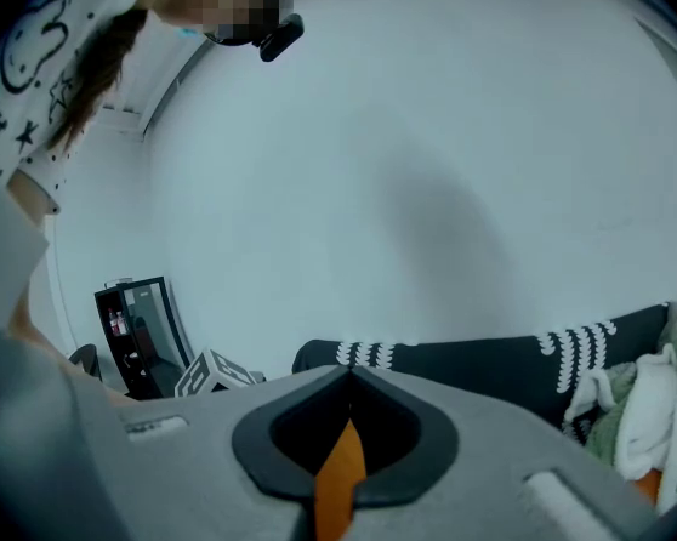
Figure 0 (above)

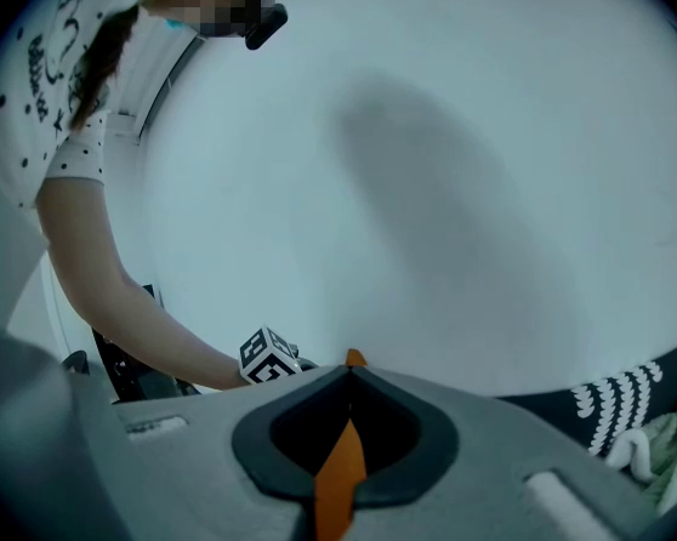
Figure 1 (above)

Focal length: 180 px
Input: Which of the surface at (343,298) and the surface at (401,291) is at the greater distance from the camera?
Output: the surface at (343,298)
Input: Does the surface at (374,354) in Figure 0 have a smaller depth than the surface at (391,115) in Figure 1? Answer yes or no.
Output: no
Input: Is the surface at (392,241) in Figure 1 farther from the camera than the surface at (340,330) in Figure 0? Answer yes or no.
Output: no
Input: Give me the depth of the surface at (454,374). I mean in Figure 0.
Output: 0.379 metres
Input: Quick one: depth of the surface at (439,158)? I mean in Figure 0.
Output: 0.387 metres
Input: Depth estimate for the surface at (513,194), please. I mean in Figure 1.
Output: 0.211 metres
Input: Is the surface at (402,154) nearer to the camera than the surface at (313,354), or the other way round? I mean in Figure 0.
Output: the surface at (402,154)
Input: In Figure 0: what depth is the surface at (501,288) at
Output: 0.367 metres
